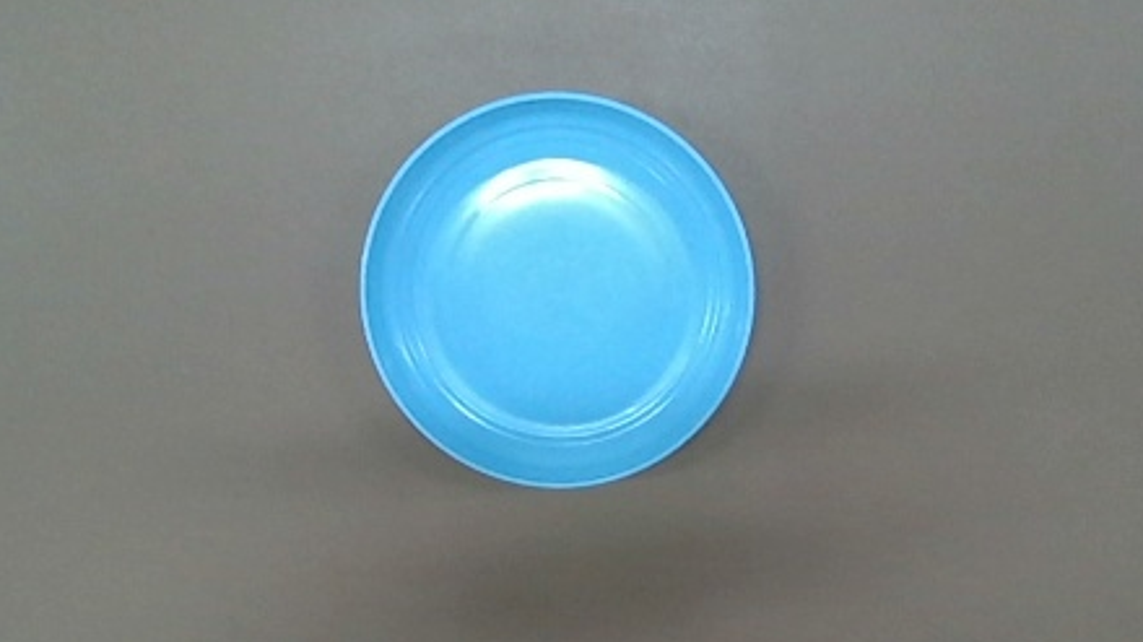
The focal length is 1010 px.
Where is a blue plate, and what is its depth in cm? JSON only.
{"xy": [559, 258], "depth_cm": 51.6}
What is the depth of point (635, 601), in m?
0.56
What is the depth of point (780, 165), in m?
0.51
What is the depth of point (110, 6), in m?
0.49
